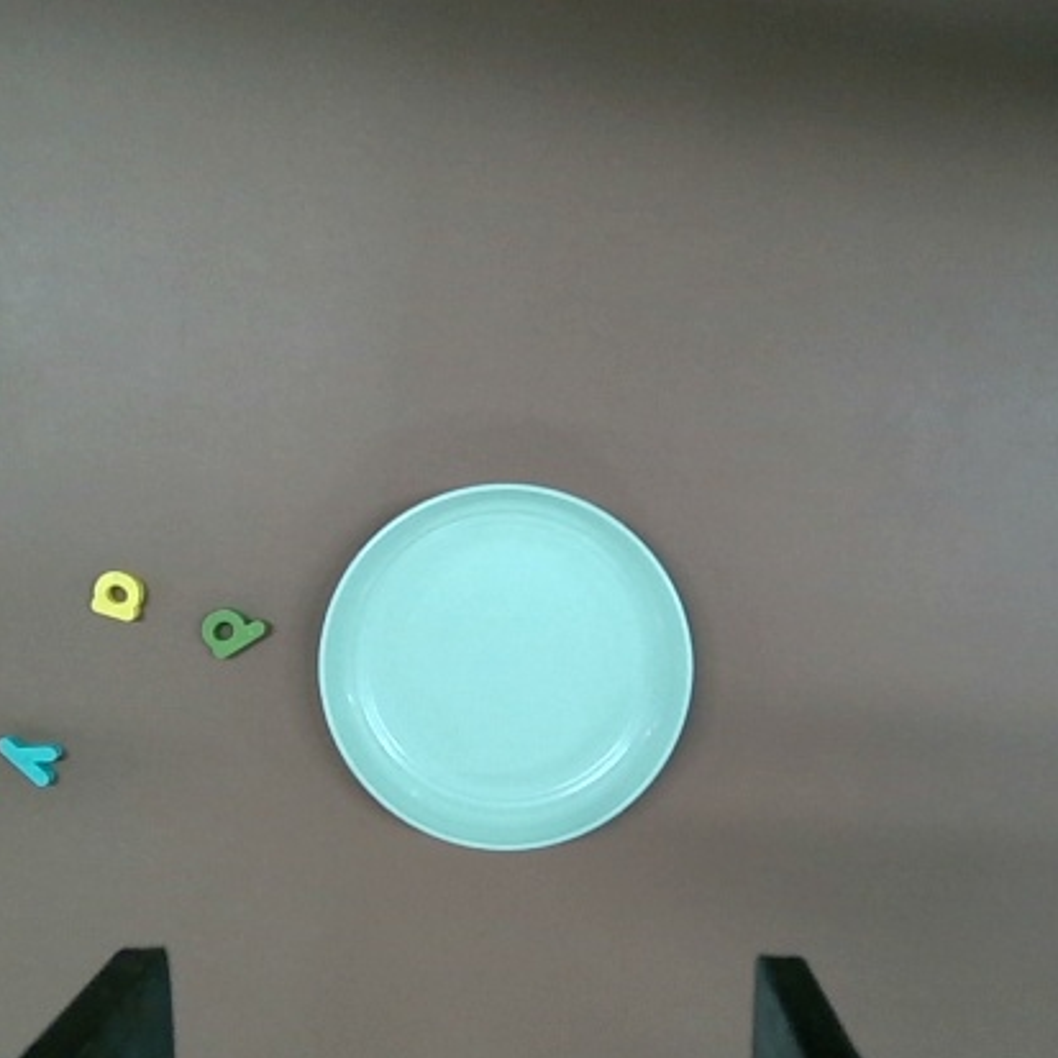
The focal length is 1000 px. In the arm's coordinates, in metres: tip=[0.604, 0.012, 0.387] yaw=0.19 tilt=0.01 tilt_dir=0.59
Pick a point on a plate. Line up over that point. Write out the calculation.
Plate: pixel (505, 644)
Where the gripper would land: (503, 646)
Gap right in the image ≈ 0.001 m
Gap up in the image ≈ 0.001 m
Image right, in the arm's axes = (cos(yaw), sin(yaw)) = (cos(0.19), sin(0.19)) = (0.982, 0.189)
Image up, in the arm's axes = (-sin(yaw), cos(yaw)) = (-0.189, 0.982)
Move = gap right × image right + gap up × image up = 0.001 × (0.982, 0.189) + 0.001 × (-0.189, 0.982) = (0.001, 0.001) m
New position = tip + move = (0.604, 0.012) + (0.001, 0.001) = (0.605, 0.013) m
Length of the move = √(0.001² + 0.001²) = 0.001 m
Lined up before moving (within 0.02 m)? 0.001 < 0.02, so yes
